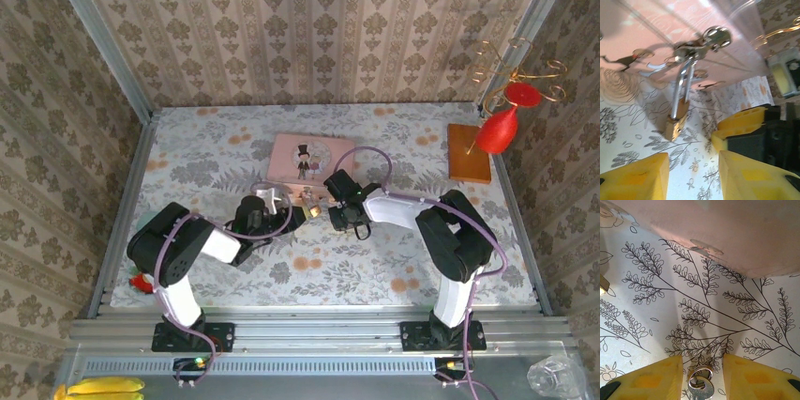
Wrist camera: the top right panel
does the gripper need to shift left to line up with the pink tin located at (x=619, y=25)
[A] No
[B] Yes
B
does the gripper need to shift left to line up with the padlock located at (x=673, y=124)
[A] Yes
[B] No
A
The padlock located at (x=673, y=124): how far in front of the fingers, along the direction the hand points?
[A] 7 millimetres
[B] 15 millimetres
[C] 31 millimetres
C
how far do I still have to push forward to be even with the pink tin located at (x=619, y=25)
11 millimetres
